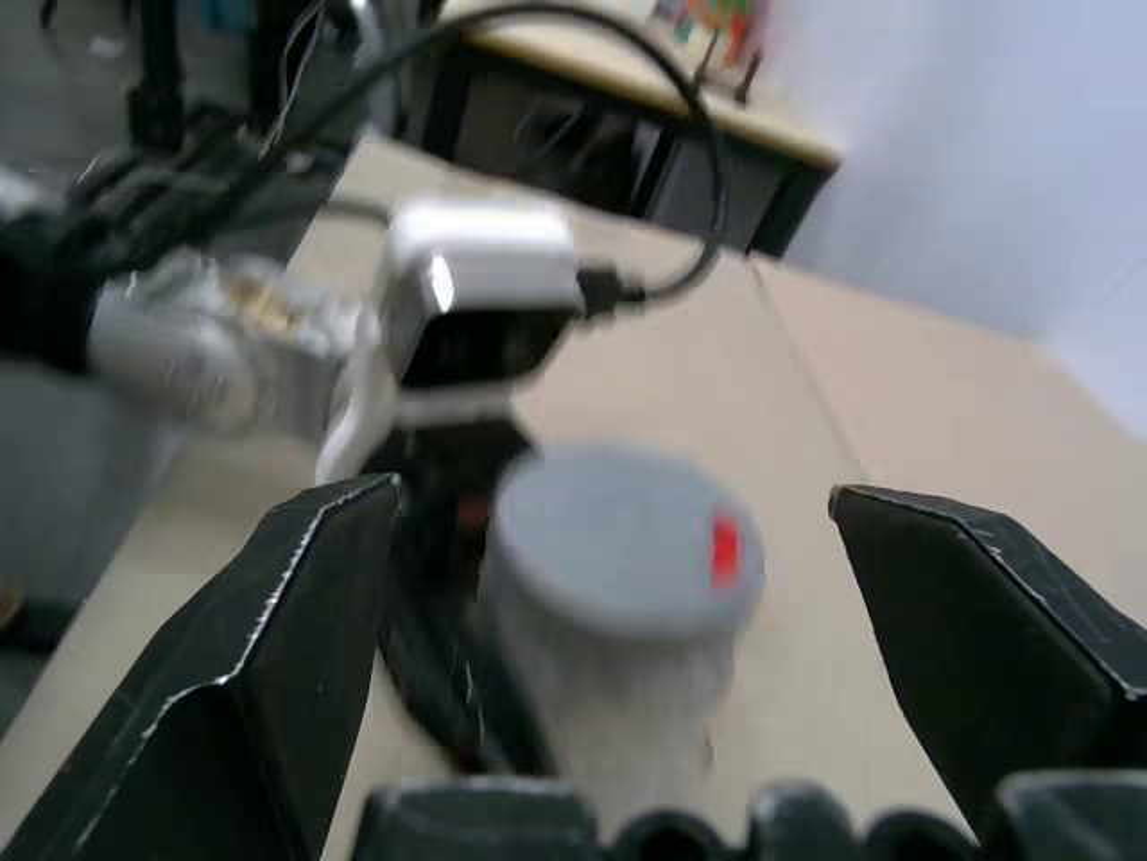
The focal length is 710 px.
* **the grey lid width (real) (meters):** 0.05
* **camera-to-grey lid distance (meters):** 0.12
